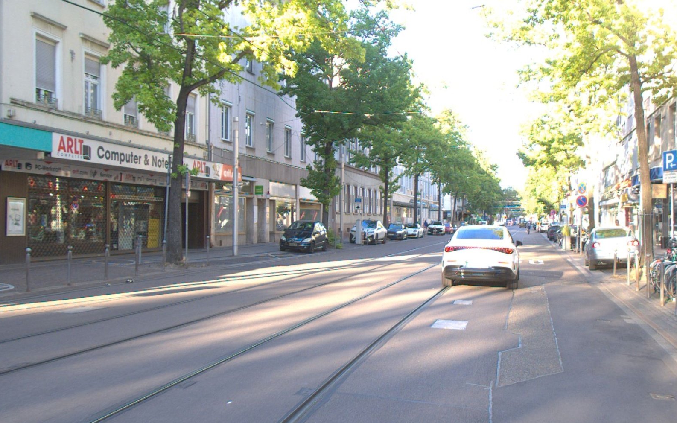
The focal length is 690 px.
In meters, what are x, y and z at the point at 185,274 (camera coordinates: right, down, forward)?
(-4.66, 1.83, 21.02)

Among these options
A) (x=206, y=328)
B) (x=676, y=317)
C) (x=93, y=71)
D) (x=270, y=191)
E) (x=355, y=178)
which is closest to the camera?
(x=206, y=328)

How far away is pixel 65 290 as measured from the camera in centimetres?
1611

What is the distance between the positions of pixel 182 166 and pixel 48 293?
900 cm

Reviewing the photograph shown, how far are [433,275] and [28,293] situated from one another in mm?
10569

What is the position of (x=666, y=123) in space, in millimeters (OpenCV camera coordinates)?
(17596, -4532, 36600)

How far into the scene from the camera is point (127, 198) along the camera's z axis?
94.9 ft

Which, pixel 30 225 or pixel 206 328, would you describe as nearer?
pixel 206 328

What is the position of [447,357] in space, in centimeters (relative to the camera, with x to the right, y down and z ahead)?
(126, 161, 790)

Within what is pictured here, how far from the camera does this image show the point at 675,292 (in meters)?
13.9

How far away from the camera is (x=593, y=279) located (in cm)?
1934

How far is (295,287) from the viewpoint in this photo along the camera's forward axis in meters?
16.3

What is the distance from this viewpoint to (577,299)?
14328 millimetres

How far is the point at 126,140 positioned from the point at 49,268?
8.62 m

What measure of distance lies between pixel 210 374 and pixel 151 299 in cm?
737

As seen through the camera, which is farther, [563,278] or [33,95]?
[33,95]

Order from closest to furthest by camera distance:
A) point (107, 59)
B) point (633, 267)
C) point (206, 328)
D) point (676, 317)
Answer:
point (206, 328) < point (676, 317) < point (633, 267) < point (107, 59)

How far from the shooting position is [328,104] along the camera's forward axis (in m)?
36.2

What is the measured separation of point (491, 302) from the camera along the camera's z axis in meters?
13.4

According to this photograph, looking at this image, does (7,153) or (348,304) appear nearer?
(348,304)

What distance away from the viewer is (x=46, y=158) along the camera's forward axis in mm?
21146

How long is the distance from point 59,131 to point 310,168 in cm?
2033

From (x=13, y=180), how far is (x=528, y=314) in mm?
17185
